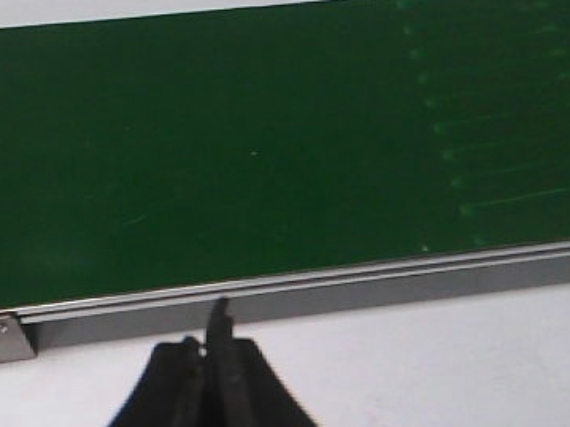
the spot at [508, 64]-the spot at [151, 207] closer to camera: the spot at [151, 207]
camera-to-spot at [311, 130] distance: 38.2 centimetres
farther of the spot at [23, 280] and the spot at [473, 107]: the spot at [473, 107]
